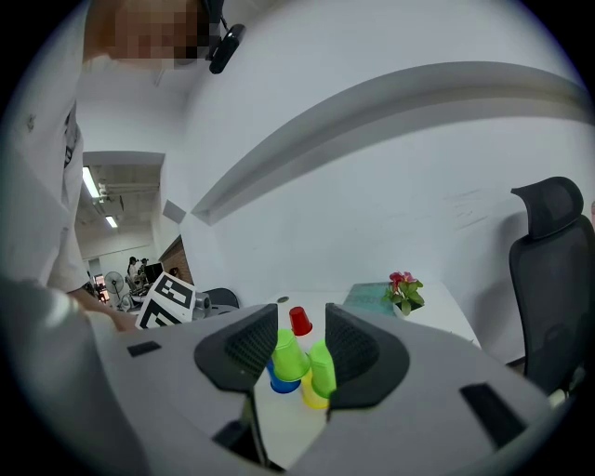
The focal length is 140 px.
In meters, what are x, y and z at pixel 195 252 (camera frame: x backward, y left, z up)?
(-1.035, 0.902, -0.135)

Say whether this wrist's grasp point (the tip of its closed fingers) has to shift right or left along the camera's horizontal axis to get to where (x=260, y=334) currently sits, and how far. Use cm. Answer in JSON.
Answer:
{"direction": "left", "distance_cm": 2.0}

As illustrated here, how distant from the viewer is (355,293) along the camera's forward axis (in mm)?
501

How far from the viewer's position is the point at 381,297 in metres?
0.42

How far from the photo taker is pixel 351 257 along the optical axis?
0.57 meters

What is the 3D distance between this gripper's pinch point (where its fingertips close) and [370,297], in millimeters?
447

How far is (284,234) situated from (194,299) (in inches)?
22.52

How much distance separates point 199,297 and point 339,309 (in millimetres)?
206

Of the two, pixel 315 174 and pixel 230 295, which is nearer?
pixel 315 174

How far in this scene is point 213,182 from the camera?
0.74 metres

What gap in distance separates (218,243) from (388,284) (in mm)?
1240

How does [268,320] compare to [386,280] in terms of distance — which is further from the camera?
[386,280]

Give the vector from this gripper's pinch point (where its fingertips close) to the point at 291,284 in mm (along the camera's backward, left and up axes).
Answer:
(-655, 48, -212)

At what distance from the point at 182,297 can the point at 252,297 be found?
3.121 ft

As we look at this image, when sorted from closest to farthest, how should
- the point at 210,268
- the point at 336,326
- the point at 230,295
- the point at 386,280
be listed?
the point at 336,326 < the point at 386,280 < the point at 230,295 < the point at 210,268

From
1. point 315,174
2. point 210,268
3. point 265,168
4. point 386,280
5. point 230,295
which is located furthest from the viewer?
point 210,268

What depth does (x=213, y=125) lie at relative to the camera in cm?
69.0

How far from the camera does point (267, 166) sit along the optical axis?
2.326 ft

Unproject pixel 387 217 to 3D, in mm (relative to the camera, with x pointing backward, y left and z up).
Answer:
(-472, -318, 72)

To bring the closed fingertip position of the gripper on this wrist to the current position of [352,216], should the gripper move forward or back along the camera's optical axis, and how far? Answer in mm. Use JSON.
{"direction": "forward", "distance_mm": 432}

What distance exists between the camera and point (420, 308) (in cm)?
26.0

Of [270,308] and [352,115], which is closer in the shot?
[270,308]

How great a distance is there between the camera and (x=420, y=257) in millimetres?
428

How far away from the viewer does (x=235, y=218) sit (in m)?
0.92

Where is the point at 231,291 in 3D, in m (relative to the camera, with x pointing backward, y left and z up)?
(-1.045, 0.578, -0.451)

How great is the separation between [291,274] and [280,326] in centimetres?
31.2

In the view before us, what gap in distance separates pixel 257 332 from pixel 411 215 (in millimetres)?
564
